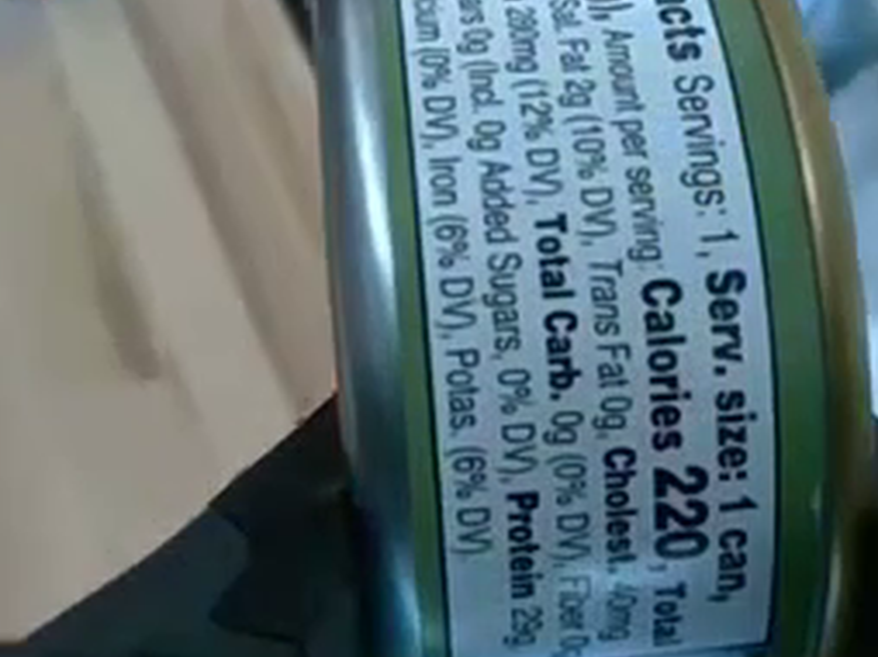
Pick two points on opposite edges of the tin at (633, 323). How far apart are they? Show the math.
Physical span ≈ 3.4 cm
Edge pixels: (340, 350), (860, 303)
Span in the image = √((860 - 340)² + (350 - 303)²) = 522 px
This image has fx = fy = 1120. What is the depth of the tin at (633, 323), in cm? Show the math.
Depth = focal length × physical span / span in the image = 1120 × 3.4 / 522 = 7.3 cm
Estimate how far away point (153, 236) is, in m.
0.358
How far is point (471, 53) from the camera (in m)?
0.077
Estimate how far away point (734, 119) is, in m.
0.075
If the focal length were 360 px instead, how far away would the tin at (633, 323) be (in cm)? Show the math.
Depth = focal length × physical span / span in the image = 360 × 3.4 / 522 = 2.3 cm
